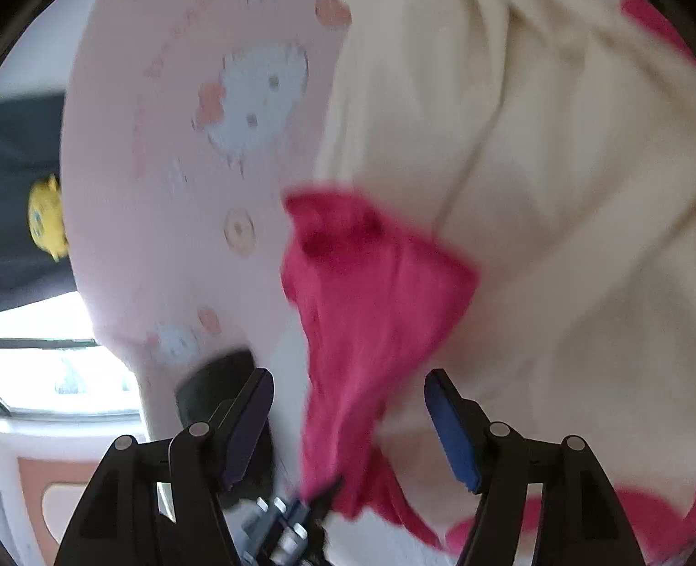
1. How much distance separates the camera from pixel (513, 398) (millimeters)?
122 millimeters
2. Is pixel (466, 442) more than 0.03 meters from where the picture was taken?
Yes
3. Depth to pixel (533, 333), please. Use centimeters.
11.6 centimeters
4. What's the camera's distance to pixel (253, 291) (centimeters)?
38.2 centimeters
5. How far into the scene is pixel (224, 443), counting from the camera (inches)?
2.7 inches
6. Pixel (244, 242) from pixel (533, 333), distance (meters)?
0.367 meters
